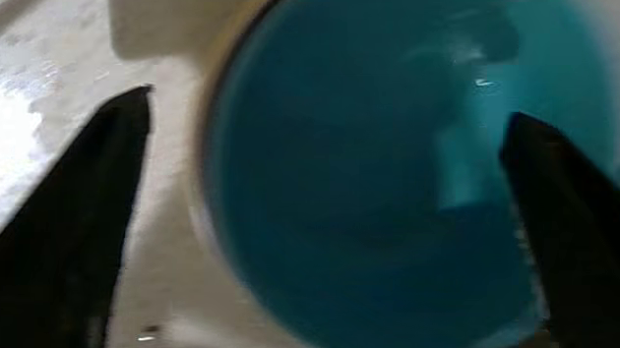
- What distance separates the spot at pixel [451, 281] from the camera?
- The depth is 0.186 metres.
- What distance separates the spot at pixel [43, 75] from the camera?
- The depth is 0.193 metres.
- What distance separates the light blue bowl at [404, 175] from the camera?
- The depth is 0.198 metres.
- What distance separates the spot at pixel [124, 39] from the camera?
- The depth is 0.197 metres.
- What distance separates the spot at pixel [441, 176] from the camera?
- The depth is 0.198 metres.
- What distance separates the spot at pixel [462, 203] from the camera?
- The depth is 0.196 metres.
